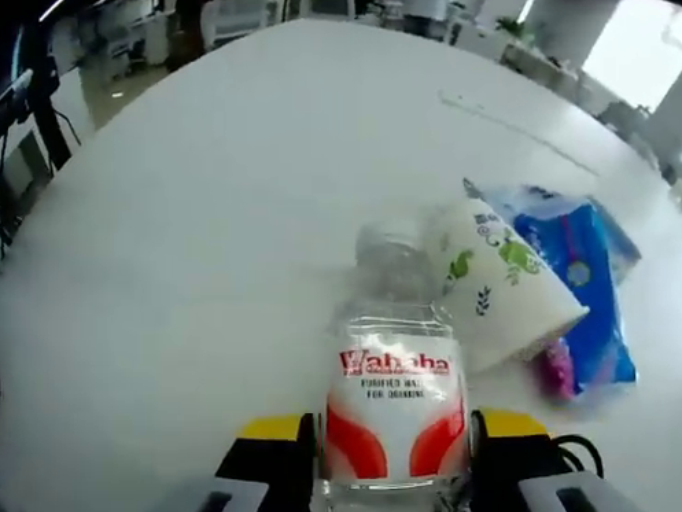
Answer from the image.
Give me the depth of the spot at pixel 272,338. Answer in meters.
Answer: approx. 0.142m
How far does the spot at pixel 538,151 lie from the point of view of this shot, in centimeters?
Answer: approx. 32.0cm
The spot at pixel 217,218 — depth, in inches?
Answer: approx. 7.3in
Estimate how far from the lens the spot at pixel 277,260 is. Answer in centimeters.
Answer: approx. 17.0cm
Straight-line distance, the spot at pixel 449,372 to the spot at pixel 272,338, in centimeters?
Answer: approx. 9.0cm
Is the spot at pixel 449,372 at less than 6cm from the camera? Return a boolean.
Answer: false
